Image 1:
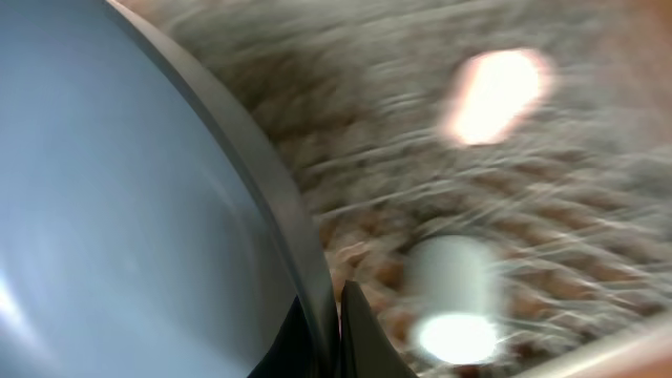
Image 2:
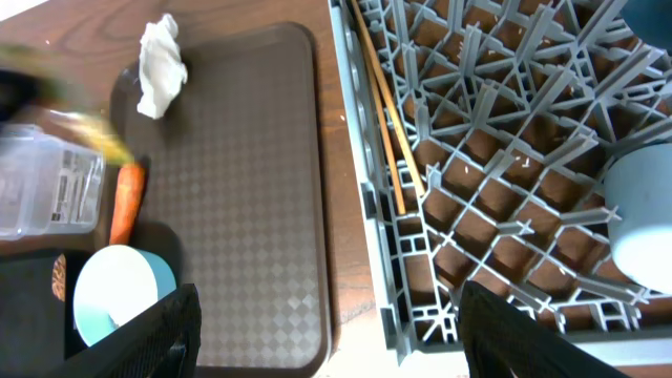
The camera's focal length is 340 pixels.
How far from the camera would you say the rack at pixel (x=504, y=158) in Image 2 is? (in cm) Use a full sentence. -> The image puts the rack at pixel (x=504, y=158) in Image 2 at a depth of 25.9cm.
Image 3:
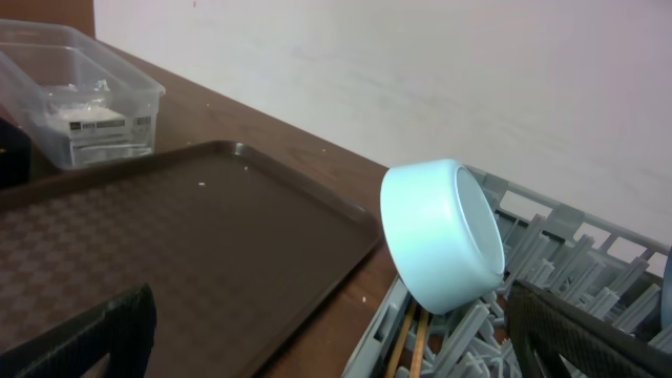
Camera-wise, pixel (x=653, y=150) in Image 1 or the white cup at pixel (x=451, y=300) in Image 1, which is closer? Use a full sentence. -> For pixel (x=653, y=150) in Image 1 versus the white cup at pixel (x=451, y=300) in Image 1, closer to the camera is the white cup at pixel (x=451, y=300) in Image 1.
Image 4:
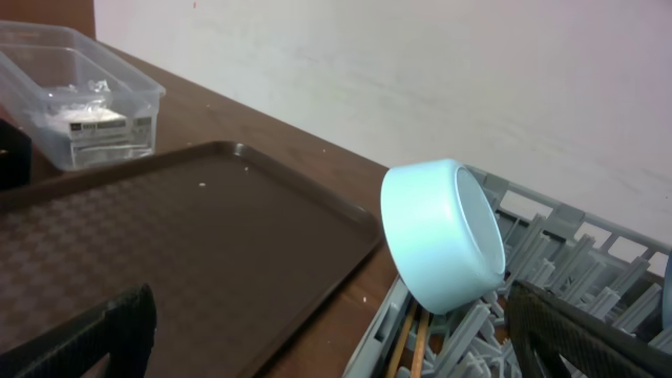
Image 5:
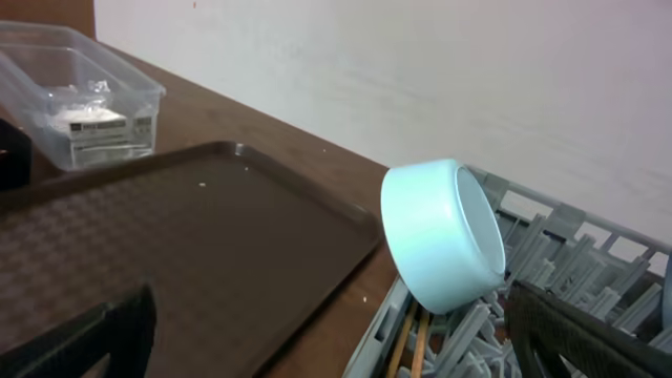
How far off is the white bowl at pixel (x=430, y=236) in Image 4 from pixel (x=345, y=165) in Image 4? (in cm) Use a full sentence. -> The distance of pixel (x=345, y=165) in Image 4 from the white bowl at pixel (x=430, y=236) in Image 4 is about 40.2cm.
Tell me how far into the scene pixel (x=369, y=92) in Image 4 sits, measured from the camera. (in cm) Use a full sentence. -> The distance from the camera to pixel (x=369, y=92) in Image 4 is 61.8cm.
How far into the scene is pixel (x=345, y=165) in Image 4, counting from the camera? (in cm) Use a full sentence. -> The camera is separated from pixel (x=345, y=165) in Image 4 by 60.7cm.
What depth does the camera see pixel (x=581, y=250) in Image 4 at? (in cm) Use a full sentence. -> By my estimate, pixel (x=581, y=250) in Image 4 is 42.3cm from the camera.
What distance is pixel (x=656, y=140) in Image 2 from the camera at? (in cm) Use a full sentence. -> Looking through the camera, pixel (x=656, y=140) in Image 2 is about 24.7cm away.
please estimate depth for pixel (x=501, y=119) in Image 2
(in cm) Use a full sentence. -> Pixel (x=501, y=119) in Image 2 has a depth from the camera of 32.1cm.
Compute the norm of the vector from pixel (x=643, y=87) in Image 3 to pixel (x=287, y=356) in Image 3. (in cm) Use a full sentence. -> The estimated distance from pixel (x=287, y=356) in Image 3 to pixel (x=643, y=87) in Image 3 is 55.1cm.
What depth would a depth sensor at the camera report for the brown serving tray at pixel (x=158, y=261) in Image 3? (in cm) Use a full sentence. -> By my estimate, the brown serving tray at pixel (x=158, y=261) in Image 3 is 31.5cm from the camera.
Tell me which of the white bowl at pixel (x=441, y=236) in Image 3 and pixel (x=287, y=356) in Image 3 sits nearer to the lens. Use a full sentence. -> Between the white bowl at pixel (x=441, y=236) in Image 3 and pixel (x=287, y=356) in Image 3, the one more in the foreground is the white bowl at pixel (x=441, y=236) in Image 3.
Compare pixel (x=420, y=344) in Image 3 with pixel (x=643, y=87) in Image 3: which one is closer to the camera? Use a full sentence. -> Comparing pixel (x=420, y=344) in Image 3 with pixel (x=643, y=87) in Image 3, the nearer to the camera is pixel (x=420, y=344) in Image 3.
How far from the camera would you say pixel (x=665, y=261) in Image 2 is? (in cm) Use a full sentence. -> Pixel (x=665, y=261) in Image 2 appears at a camera distance of 20.6cm.
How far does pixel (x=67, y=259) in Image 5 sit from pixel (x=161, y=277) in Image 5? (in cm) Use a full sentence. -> Going straight from pixel (x=161, y=277) in Image 5 to pixel (x=67, y=259) in Image 5 covers 8.0cm.
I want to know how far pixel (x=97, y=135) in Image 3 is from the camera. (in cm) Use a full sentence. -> By my estimate, pixel (x=97, y=135) in Image 3 is 39.3cm from the camera.
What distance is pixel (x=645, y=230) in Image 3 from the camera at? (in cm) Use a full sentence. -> The camera is separated from pixel (x=645, y=230) in Image 3 by 49.5cm.
